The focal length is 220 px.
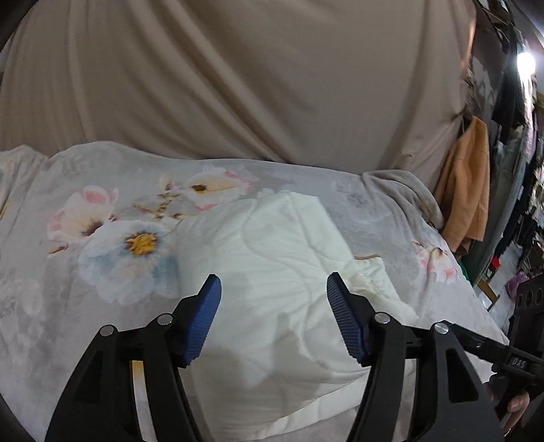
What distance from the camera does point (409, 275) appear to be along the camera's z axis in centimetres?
42.3

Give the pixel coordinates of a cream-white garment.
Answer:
(273, 290)

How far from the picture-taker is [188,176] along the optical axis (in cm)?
51.4

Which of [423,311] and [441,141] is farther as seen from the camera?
[441,141]

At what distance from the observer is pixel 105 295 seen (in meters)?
0.239

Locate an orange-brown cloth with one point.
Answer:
[465, 189]

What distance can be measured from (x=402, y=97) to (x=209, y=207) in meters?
0.654

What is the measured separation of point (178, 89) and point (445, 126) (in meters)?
0.909

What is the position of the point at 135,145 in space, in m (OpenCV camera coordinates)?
(-0.380, -0.209, 0.485)

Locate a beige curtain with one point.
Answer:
(239, 81)

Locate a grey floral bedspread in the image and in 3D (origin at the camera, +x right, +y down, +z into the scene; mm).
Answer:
(99, 220), at (-357, 0, 340)

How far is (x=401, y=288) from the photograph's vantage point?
38.4cm

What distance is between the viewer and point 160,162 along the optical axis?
51.7 centimetres

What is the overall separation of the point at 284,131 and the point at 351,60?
0.907ft

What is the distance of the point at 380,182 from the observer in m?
0.647

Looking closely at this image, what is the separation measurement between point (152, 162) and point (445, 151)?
3.318ft

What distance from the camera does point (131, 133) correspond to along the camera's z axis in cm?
45.5

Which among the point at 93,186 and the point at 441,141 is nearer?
the point at 93,186

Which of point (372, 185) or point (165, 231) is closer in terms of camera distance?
point (165, 231)

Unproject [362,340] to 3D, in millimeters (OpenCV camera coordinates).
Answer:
(34, 45, 67)

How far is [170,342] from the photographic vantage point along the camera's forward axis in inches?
2.56
